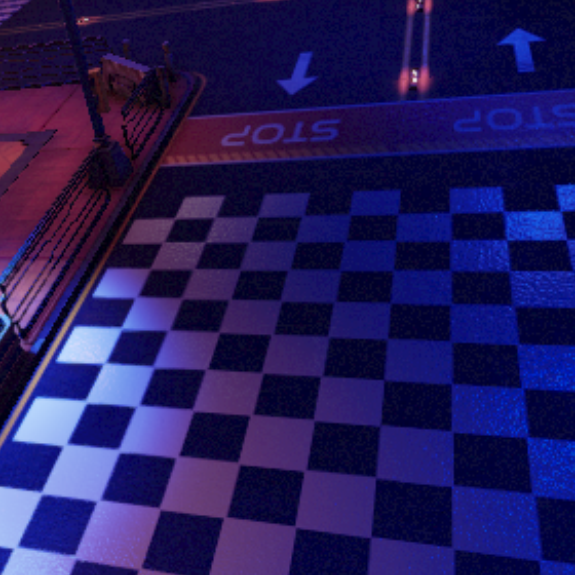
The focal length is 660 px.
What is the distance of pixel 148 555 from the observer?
782cm

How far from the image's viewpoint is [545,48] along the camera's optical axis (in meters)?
19.3

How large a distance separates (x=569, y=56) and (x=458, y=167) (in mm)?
5789

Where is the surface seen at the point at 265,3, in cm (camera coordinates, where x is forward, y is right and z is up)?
(2568, -109, 992)

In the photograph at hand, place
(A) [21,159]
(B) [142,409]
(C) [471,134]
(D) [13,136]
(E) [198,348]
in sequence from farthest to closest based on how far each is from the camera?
(D) [13,136]
(A) [21,159]
(C) [471,134]
(E) [198,348]
(B) [142,409]

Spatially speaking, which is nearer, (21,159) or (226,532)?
(226,532)

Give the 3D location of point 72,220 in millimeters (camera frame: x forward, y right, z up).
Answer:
(14407, -4822, 1465)

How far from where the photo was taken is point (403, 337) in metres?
10.9

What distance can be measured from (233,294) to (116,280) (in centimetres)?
248

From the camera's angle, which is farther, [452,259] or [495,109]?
[495,109]

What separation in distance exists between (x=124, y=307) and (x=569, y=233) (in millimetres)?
7882

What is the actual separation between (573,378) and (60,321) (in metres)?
8.32

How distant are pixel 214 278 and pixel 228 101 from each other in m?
8.13

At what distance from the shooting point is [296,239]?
13.4 meters

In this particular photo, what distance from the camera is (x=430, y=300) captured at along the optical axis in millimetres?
11561

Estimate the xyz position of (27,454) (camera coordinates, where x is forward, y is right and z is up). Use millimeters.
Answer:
(9254, -3962, -2539)

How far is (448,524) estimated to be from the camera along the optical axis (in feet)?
26.6

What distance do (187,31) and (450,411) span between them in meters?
19.1

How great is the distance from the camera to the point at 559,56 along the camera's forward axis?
1876cm

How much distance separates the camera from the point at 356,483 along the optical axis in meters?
8.64

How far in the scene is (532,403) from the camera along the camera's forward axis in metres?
9.63

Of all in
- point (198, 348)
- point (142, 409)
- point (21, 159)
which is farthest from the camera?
point (21, 159)

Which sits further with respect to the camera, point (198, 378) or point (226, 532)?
point (198, 378)
